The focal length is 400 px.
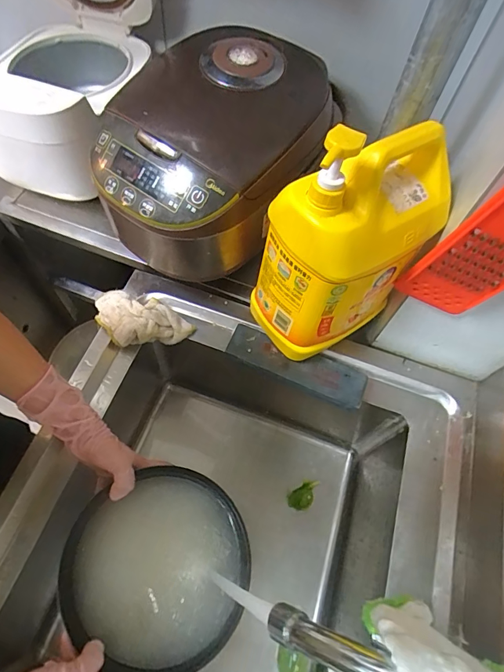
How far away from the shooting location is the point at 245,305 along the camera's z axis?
0.640 m

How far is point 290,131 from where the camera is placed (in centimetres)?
50.9

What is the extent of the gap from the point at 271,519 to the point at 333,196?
1.999 ft

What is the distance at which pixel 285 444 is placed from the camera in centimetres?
80.4

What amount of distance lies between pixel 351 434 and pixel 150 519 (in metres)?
0.421

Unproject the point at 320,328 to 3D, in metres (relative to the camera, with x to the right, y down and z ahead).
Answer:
(0.083, -0.010, 0.510)

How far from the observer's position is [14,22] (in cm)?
83.0

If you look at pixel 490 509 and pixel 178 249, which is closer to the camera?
pixel 178 249

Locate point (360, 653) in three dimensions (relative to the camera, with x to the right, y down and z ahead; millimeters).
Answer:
(59, 176, 233)

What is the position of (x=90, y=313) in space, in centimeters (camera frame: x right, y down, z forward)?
(-42.1, -5.9, 99.5)

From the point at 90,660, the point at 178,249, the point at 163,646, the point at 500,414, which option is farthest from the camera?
the point at 500,414

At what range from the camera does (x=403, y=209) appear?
42.9 cm

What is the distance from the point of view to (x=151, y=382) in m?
0.856

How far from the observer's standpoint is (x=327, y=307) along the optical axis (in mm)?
465

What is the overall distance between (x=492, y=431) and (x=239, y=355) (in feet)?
1.284

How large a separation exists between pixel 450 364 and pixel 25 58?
926 mm

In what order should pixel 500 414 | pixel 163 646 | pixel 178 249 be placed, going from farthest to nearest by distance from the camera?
pixel 500 414
pixel 178 249
pixel 163 646

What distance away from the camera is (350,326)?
0.546 meters

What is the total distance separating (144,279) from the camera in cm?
64.7

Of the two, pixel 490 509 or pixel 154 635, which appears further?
pixel 490 509

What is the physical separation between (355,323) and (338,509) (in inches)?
15.44

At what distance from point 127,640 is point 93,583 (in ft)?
0.231

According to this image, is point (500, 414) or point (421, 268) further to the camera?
point (500, 414)
